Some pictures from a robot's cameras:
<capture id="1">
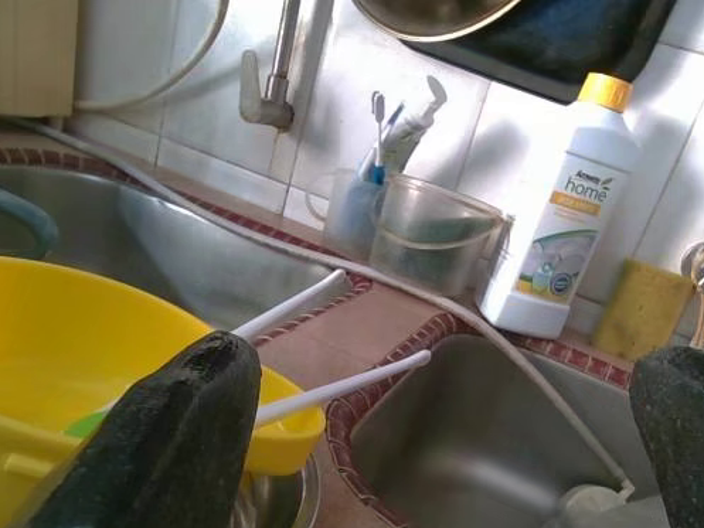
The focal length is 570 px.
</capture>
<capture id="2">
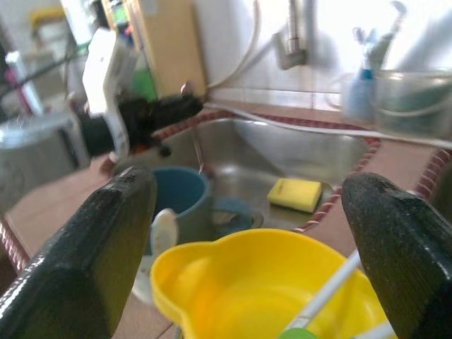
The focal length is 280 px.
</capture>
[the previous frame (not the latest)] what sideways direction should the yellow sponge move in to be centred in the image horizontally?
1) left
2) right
1) left

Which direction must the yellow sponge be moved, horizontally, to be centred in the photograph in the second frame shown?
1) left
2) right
1) left

